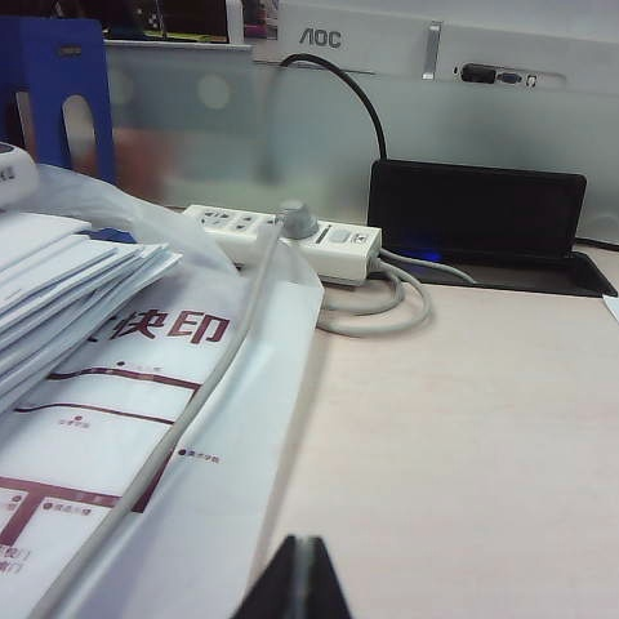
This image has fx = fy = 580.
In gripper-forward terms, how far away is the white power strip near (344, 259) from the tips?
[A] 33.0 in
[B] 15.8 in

[B] 15.8 in

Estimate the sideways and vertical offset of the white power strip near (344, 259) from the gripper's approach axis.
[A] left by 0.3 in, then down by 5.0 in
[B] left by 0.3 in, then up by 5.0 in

[A] left by 0.3 in, then down by 5.0 in

